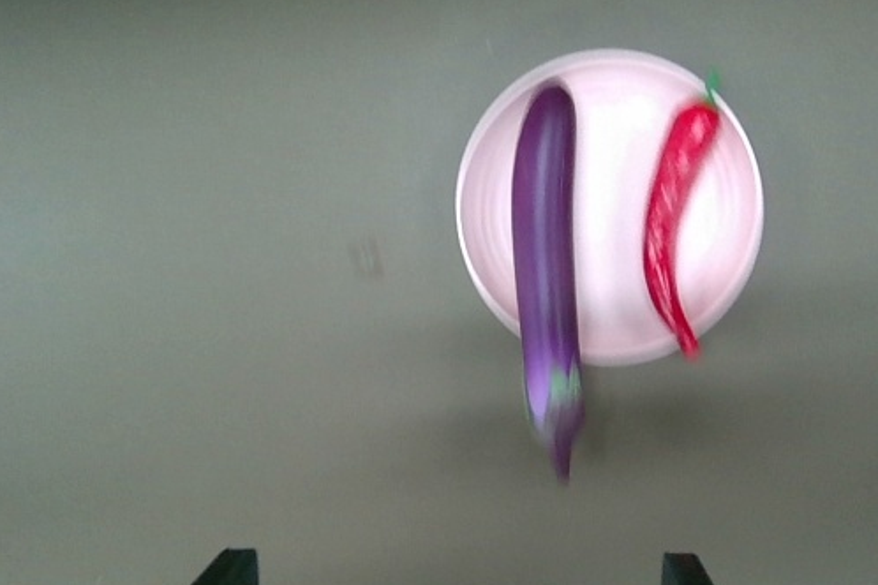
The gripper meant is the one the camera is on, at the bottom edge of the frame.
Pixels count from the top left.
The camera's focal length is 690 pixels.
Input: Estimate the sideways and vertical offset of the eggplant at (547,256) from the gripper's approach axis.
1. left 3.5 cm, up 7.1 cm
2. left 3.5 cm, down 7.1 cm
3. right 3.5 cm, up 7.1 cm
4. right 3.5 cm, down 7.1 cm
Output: 3
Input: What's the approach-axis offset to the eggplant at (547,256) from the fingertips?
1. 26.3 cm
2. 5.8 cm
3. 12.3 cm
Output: 1
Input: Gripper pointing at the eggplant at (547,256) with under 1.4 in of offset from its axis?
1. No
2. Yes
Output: 1
